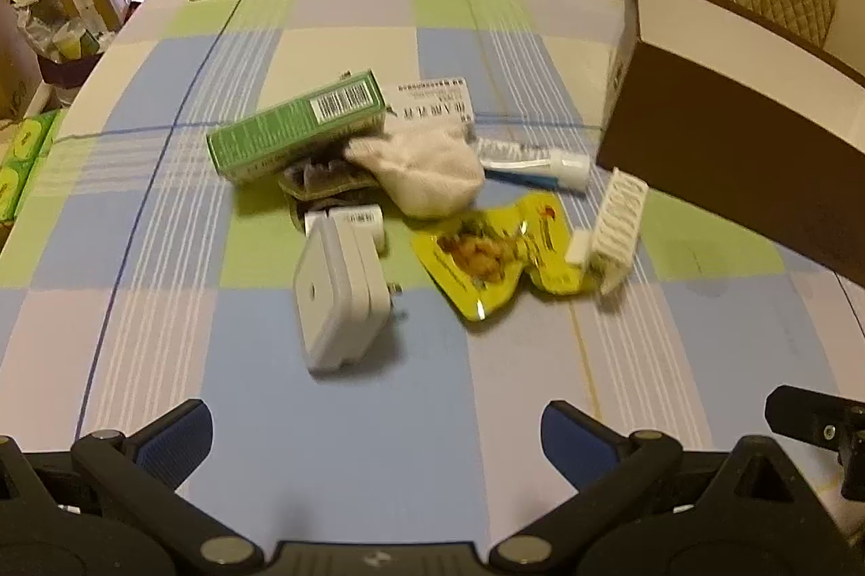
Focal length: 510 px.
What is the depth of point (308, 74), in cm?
44.9
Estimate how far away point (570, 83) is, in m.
0.46
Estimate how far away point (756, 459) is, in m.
0.07
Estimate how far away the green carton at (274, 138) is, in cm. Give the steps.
Physical size ≈ 11.4 cm
Endpoints: (214, 164), (381, 94)
Size in pixels = √((381 − 214)² + (164 − 94)²) = 181 px
Depth = focal length × physical size ÷ size in pixels = 510 × 11.4 ÷ 181 = 32.1 cm
